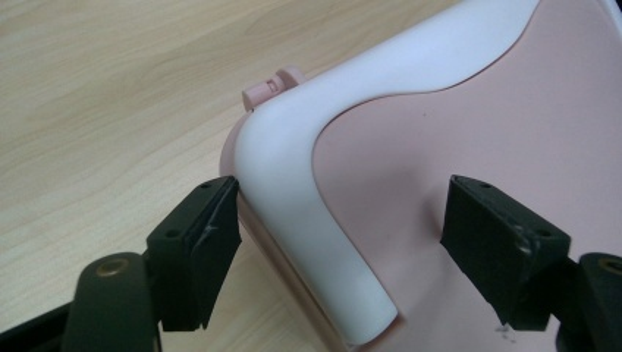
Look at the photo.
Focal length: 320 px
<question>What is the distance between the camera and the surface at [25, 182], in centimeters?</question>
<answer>Roughly 20.1 centimeters.</answer>
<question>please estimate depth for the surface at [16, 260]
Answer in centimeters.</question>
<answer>Roughly 19.3 centimeters.</answer>
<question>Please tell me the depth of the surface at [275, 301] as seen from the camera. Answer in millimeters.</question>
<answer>Roughly 234 millimeters.</answer>
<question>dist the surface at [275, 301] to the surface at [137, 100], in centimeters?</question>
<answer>Roughly 17.9 centimeters.</answer>
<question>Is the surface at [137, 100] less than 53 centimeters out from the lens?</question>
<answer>Yes.</answer>
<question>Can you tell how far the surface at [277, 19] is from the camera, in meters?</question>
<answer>Roughly 0.278 meters.</answer>
